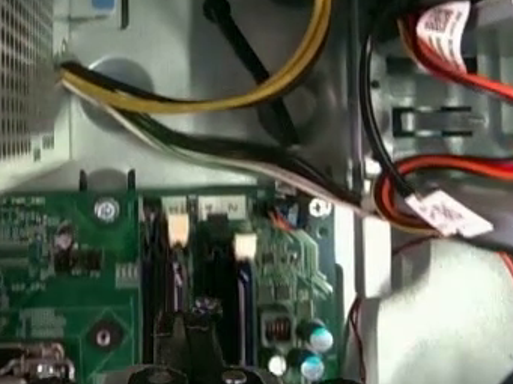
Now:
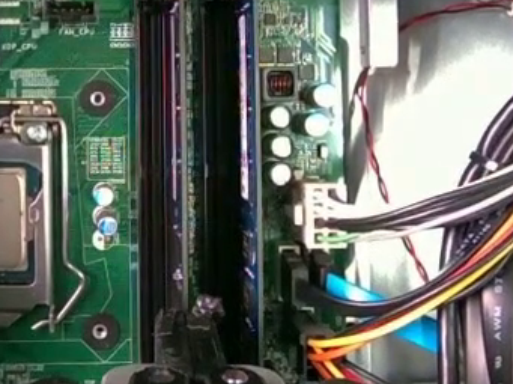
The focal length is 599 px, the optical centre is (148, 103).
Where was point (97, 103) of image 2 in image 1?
[102, 341]
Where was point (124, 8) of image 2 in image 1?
[128, 249]
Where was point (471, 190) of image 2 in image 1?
out of view
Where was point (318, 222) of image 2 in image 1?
out of view
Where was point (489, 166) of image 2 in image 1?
out of view
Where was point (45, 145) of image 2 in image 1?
out of view
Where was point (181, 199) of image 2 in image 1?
out of view
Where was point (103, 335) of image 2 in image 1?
out of view
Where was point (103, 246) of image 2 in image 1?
out of view
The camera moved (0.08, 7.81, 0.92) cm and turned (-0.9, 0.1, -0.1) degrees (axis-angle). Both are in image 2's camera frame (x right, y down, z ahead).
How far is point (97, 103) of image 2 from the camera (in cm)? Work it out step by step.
Match in image 1: (102, 341)
Lens distortion: small
With the camera's turn undone = (102, 341) rotated by (0.9, -0.1, 0.1) degrees = (101, 330)
Parallax in y = 330 − 103 = 227 px
Pixels from centre = 330 − 103 = 227 px
Depth = (focal length × move down − pixels from centre × move ahead) ÷ parallax = (599 × 7.81 − 227 × 0.92) ÷ 227 = (4678.19 − 208.84) ÷ 227 = 4469.35 ÷ 227 = 19.7 cm
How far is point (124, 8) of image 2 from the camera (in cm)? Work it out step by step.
Match in image 1: (128, 249)
Lens distortion: small
With the camera's turn undone = (128, 249) rotated by (0.9, -0.1, 0.1) degrees = (127, 239)
Parallax in y = 239 − 8 = 231 px
Pixels from centre = 239 − 103 = 136 px
Depth = (focal length × move down − pixels from centre × move ahead) ÷ parallax = (599 × 7.81 − 136 × 0.92) ÷ 231 = (4678.19 − 125.12) ÷ 231 = 4553.07 ÷ 231 = 19.7 cm
